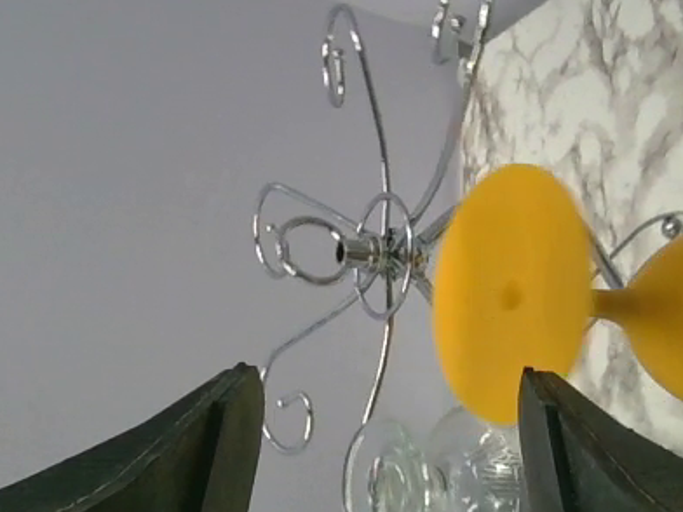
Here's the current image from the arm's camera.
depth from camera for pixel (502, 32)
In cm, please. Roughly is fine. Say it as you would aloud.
Seventy-eight centimetres.
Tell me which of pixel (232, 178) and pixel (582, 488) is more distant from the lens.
Pixel (232, 178).
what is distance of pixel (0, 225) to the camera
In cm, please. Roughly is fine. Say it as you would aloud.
Sixty-three centimetres.
